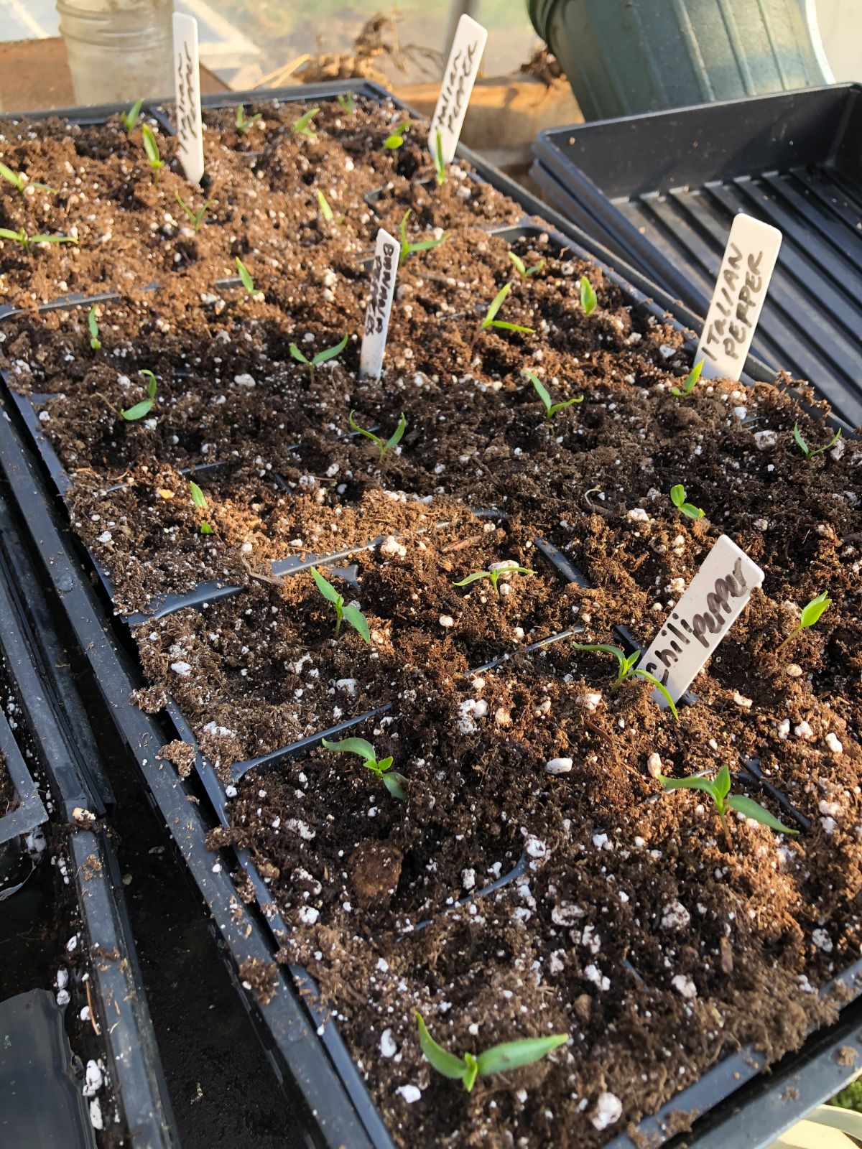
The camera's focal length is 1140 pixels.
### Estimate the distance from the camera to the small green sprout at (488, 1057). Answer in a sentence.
That's 11.4 in.

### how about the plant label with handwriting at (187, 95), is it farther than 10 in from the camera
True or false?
True.

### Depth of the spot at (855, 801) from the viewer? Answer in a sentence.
Its depth is about 14.1 in.

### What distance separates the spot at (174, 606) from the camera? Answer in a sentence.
Its depth is about 15.6 in.

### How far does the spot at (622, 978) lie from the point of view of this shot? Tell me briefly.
Maybe 12.7 in.

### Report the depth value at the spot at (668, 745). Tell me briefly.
14.5 in or so.

